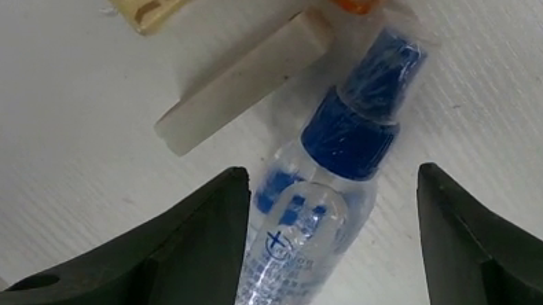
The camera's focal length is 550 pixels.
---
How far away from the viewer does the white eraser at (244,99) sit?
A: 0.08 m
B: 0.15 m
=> B
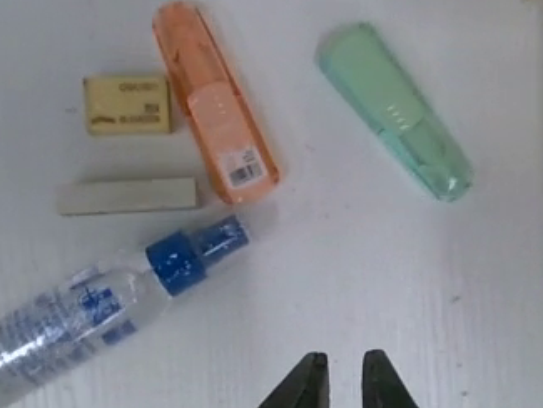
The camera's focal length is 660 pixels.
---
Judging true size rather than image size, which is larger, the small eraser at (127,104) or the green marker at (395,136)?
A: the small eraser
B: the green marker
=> B
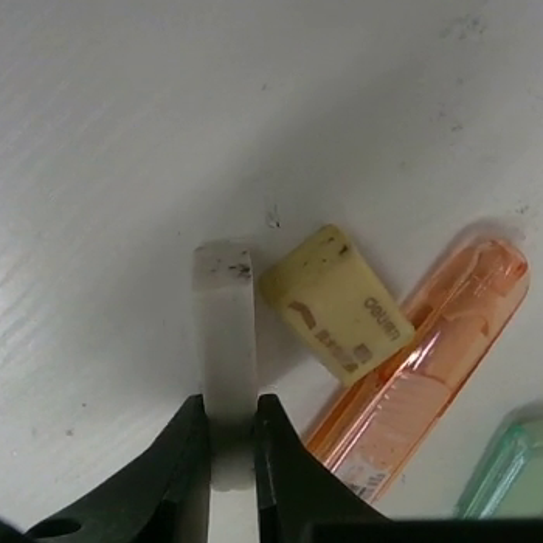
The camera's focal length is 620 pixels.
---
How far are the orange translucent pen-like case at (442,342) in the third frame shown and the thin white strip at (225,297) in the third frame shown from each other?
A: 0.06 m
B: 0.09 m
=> A
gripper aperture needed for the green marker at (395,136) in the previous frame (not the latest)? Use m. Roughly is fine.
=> 0.03 m
